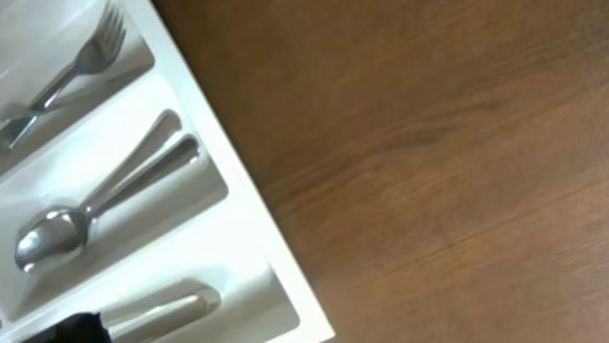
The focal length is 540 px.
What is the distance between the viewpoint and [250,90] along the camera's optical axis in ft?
1.340

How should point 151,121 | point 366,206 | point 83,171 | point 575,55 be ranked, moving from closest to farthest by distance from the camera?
point 575,55 < point 366,206 < point 151,121 < point 83,171

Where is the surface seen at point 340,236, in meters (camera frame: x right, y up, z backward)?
(0.028, -0.048, -0.407)

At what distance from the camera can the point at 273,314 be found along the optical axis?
40.6cm

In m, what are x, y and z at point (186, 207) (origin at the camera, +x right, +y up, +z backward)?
(-0.090, -0.028, -0.430)

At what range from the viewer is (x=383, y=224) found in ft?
1.292

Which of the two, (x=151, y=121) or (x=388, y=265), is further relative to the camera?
(x=151, y=121)

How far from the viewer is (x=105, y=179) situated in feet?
1.511

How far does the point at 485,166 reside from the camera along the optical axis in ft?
1.183

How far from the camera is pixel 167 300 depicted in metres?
0.463

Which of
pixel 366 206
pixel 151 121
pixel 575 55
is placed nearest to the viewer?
pixel 575 55

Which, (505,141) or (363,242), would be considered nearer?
(505,141)

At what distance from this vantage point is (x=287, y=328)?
14.92 inches

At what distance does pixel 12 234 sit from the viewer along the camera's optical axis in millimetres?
490

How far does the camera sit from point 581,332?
0.360m

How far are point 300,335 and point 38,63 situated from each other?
0.307 metres

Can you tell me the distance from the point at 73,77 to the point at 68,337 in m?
0.404

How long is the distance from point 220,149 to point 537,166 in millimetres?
214

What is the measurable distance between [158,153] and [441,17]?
0.791 ft

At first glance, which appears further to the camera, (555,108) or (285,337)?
(285,337)

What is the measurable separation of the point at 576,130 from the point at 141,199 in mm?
334

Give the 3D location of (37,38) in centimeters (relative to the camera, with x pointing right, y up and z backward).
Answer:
(-21.3, 10.7, -44.9)

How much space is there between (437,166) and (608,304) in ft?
0.489
